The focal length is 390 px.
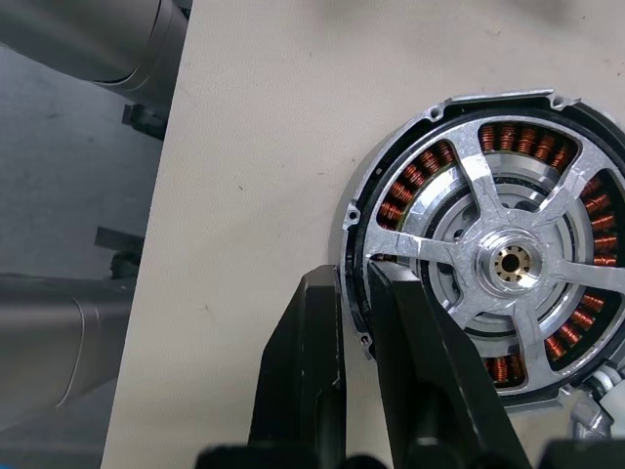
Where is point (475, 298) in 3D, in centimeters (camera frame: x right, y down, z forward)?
(4.8, 1.9, 11.1)

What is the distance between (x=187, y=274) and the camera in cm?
13.0

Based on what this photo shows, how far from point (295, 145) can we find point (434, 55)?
60 millimetres

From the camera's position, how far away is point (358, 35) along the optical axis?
0.434 ft

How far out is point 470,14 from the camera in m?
0.137

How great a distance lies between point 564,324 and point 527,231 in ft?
0.106

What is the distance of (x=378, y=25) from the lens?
0.133m

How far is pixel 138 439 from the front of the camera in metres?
0.132

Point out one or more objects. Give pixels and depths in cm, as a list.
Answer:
- motor housing [392, 209]: 11.4 cm
- spoked rotor [509, 259]: 11.0 cm

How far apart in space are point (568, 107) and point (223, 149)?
105 mm

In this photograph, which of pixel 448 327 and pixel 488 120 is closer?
pixel 448 327

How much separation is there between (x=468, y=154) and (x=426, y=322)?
59 mm

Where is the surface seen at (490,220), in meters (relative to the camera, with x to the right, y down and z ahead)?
(0.052, -0.003, 0.109)

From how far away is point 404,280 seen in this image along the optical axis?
8.6 cm

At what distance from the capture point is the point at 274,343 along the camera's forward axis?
0.070 m

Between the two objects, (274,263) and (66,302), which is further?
(66,302)

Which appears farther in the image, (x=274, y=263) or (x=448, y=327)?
(x=274, y=263)

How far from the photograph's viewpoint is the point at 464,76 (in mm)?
139
